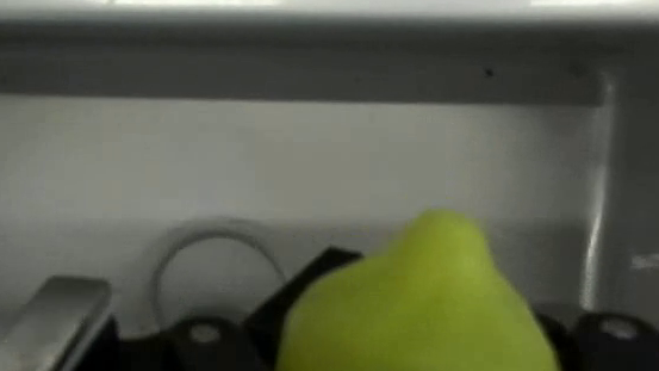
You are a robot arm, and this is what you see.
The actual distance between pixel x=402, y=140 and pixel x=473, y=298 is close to 4.2 inches.
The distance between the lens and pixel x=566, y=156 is 9.2 inches.
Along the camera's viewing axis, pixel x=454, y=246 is 5.3 inches out.
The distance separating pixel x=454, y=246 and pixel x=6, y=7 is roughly 3.8 inches.
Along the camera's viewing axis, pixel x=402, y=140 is 9.2 inches out.
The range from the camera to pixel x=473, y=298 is 5.1 inches.
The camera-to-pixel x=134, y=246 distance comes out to 9.3 inches.
